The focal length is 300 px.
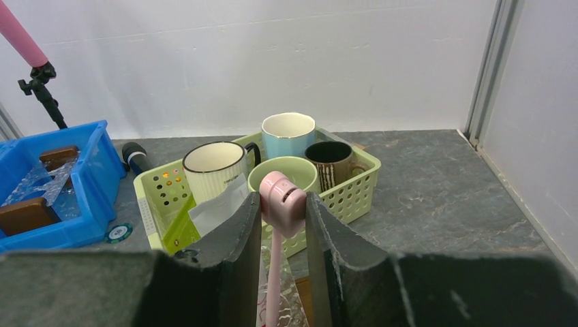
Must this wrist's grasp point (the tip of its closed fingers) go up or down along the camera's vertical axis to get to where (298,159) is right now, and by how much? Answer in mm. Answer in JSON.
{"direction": "up", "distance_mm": 24}

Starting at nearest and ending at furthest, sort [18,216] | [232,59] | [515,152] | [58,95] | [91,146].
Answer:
[18,216], [91,146], [515,152], [232,59], [58,95]

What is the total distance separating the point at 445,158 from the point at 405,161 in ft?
0.229

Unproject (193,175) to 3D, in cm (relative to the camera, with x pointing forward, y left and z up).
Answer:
(39.3, 12.5, -1.5)

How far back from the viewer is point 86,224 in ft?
1.324

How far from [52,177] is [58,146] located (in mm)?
90

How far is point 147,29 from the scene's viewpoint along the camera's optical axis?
0.629m

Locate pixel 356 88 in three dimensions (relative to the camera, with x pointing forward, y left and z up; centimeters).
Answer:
(62.3, -14.5, 16.1)

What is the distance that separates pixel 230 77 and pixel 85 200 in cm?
38.3

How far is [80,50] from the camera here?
0.678 metres

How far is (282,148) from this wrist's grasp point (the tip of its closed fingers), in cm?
27.7

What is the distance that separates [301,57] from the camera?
23.96 inches

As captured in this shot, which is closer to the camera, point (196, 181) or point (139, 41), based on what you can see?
point (196, 181)

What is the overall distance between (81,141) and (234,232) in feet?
1.966

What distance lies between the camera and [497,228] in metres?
0.382

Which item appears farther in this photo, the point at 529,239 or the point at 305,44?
the point at 305,44

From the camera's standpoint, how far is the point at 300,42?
1.946 feet

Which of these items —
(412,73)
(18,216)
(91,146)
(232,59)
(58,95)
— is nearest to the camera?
(18,216)

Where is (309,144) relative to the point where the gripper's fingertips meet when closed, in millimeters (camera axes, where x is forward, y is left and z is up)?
(287, -34, 46)

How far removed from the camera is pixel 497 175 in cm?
54.0

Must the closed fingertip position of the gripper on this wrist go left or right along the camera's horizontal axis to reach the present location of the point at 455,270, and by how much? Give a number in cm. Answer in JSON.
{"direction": "right", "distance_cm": 2.0}

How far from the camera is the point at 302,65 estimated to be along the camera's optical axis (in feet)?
2.021

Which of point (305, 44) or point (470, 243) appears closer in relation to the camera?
point (470, 243)

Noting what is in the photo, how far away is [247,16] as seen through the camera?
0.583 metres

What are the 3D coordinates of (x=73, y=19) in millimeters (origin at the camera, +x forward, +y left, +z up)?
(642, 470, 319)

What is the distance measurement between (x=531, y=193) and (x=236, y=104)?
0.581 m

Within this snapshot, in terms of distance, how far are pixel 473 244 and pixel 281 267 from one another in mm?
315
